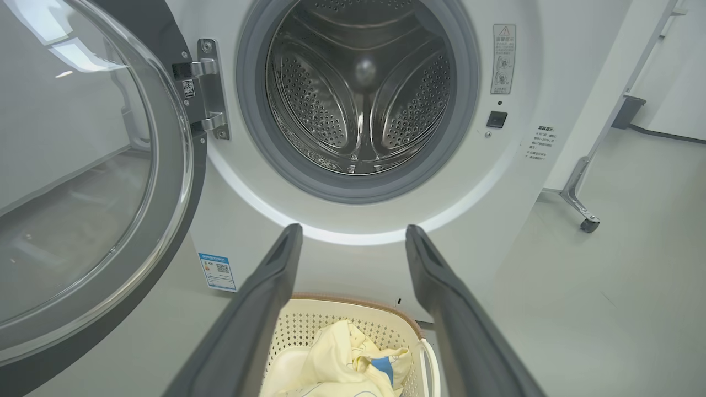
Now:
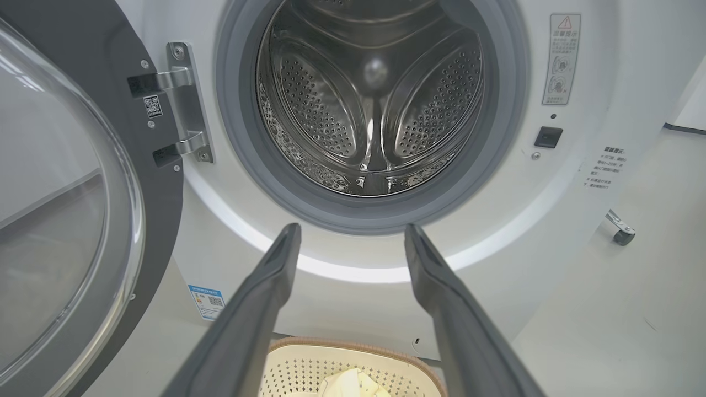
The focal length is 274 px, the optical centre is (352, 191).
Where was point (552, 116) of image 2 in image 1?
[499, 102]
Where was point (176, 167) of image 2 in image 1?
[202, 140]
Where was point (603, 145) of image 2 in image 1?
[537, 124]
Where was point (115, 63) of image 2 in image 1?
[164, 53]
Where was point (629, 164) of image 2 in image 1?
[559, 139]
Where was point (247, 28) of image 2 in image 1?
[264, 30]
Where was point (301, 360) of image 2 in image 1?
[299, 315]
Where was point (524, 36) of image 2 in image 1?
[474, 41]
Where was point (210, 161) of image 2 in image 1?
[227, 138]
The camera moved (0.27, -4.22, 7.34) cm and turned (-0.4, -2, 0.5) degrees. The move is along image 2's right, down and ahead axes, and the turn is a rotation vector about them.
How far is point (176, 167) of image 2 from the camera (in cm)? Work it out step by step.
In image 1: (202, 140)
Lens distortion: small
Corrected for the turn = (202, 140) rotated by (0.4, 2, -0.5) degrees = (214, 140)
Shift in x = 214 - 176 = 38 px
Pixels from centre = 214 - 352 = -138 px
Depth = (focal length * move right - pixels from centre * move ahead) / shift = (274 * 0.27 - (-138) * 7.34) / 38 = (73.98 - (-1012.92)) / 38 = 1086.9 / 38 = 28.6 cm
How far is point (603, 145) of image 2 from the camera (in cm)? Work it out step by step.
In image 1: (537, 124)
Lens distortion: too large to triangulate
Depth by eye ≈ 24.5 cm
